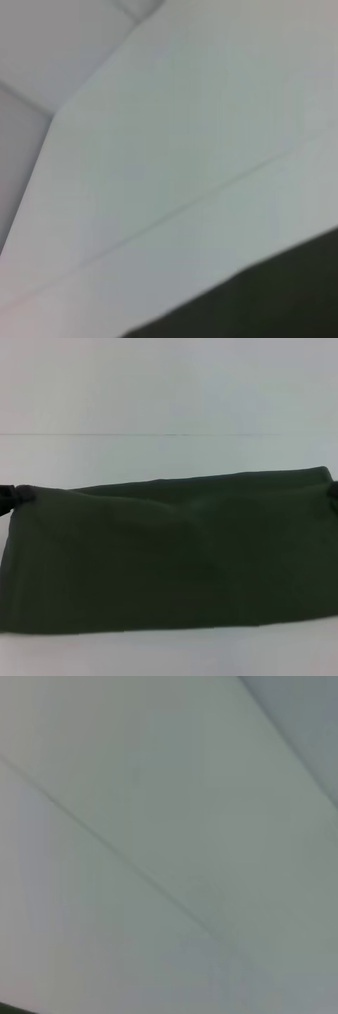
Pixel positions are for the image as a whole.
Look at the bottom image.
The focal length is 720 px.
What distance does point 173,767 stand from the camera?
0.608 meters

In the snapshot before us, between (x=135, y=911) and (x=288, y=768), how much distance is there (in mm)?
715

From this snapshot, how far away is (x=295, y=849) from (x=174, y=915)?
0.414m

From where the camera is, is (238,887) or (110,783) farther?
(238,887)

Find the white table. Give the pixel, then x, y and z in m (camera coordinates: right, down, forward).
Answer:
(58,736), at (-0.068, -0.067, 0.444)

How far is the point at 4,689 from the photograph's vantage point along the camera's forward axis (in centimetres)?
41.4

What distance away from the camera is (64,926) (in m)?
0.344

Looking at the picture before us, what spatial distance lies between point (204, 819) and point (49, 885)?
10.85 inches

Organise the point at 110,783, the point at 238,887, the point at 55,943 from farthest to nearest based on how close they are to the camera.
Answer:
1. the point at 238,887
2. the point at 110,783
3. the point at 55,943

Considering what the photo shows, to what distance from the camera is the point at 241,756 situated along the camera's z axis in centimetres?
84.0

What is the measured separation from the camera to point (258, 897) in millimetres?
631

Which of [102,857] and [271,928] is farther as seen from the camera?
[271,928]

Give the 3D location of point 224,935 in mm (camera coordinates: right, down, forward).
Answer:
(40, 66, 516)

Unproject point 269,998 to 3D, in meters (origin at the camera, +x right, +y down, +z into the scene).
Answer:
(0.074, 0.114, 0.532)

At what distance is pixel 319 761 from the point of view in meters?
1.204

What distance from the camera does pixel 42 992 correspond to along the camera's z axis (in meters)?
0.306

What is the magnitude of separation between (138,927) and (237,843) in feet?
0.876

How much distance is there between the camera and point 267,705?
111.3 centimetres
